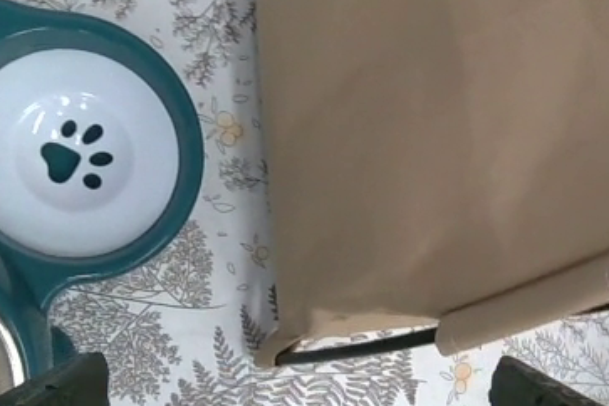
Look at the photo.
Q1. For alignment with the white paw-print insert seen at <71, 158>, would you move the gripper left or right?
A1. From what I can see, left.

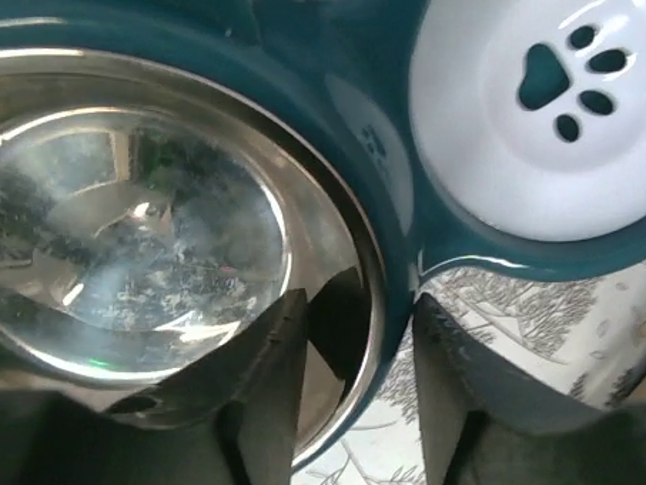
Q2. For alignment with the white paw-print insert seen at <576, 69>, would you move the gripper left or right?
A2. From what I can see, right.

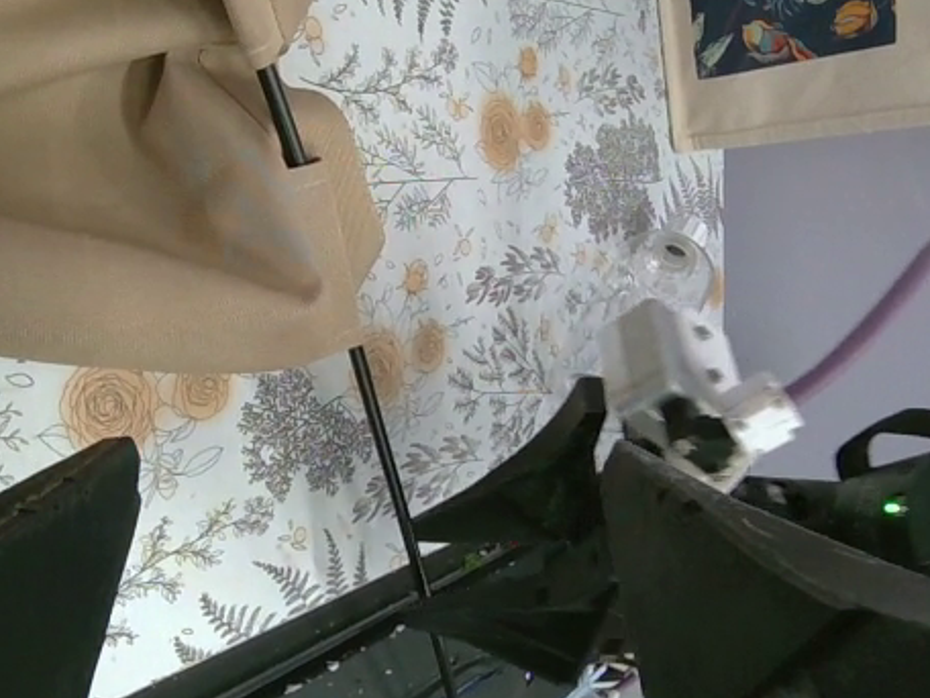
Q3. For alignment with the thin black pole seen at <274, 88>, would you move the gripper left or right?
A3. From what I can see, left.

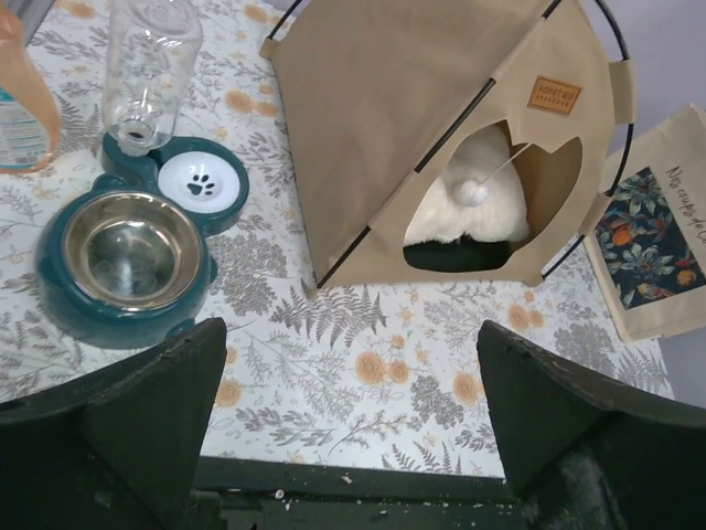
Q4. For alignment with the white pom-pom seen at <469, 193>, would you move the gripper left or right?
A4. From what I can see, right.

